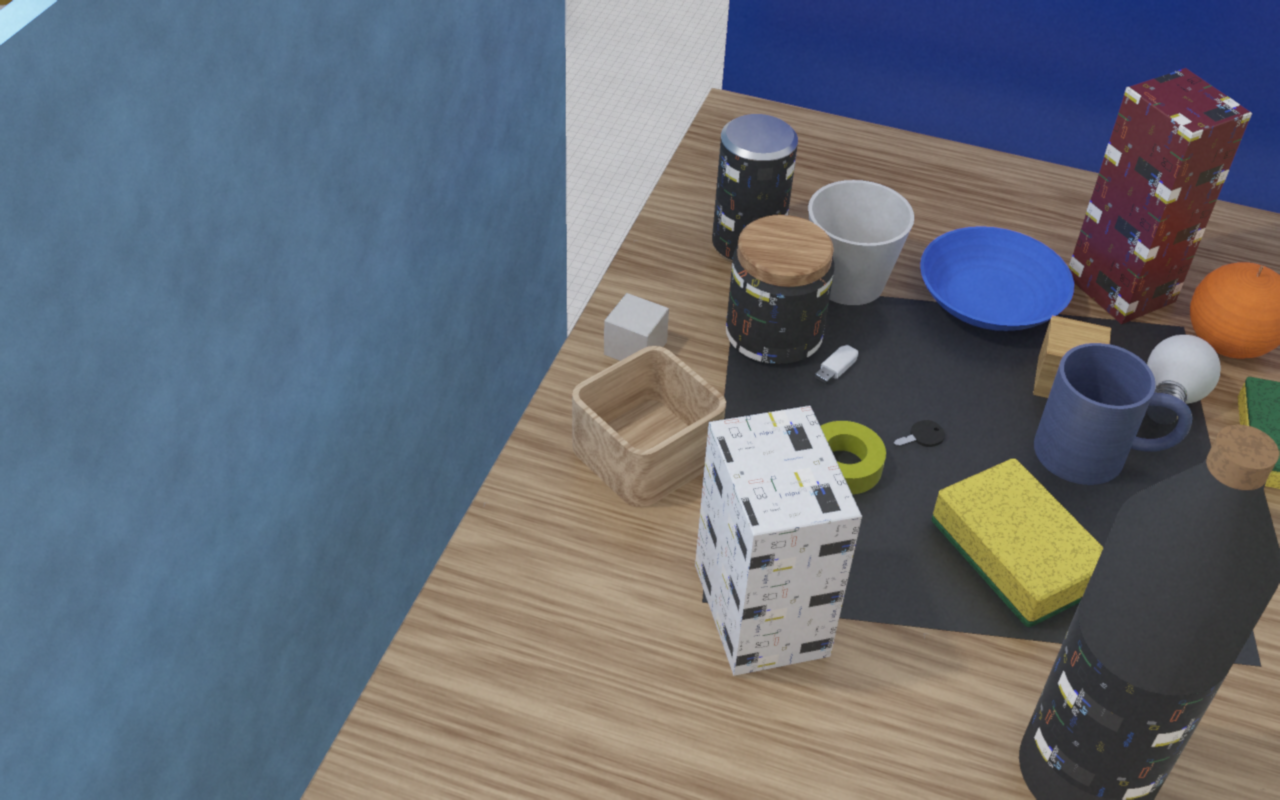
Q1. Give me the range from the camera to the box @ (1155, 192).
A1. 3.8 ft

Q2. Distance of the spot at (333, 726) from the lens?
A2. 4.5 ft

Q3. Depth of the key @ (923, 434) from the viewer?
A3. 3.7 ft

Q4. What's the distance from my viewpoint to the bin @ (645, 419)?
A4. 3.7 ft

